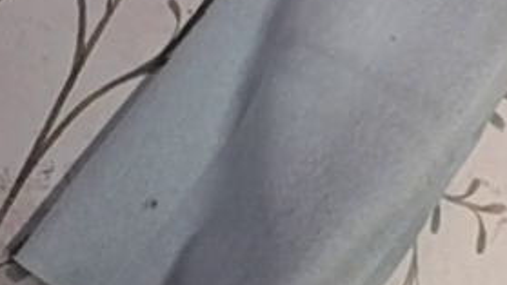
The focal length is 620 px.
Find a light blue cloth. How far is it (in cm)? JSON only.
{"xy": [246, 206], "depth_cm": 11.3}
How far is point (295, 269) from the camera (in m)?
0.107
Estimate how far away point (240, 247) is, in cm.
11.0
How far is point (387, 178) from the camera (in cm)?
11.3
